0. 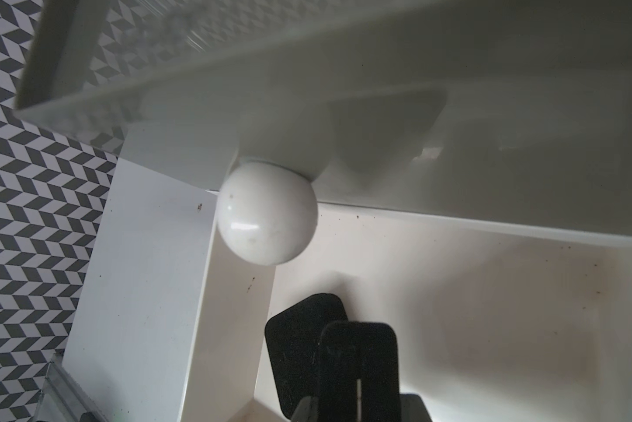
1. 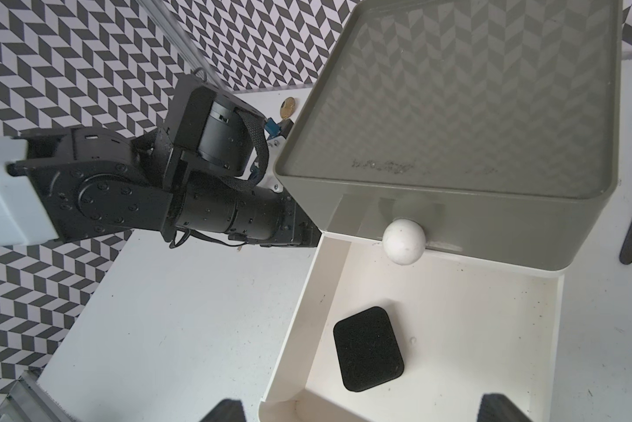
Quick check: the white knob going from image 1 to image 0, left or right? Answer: left
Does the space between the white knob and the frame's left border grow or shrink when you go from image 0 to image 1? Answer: grow
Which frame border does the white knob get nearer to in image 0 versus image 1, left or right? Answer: left
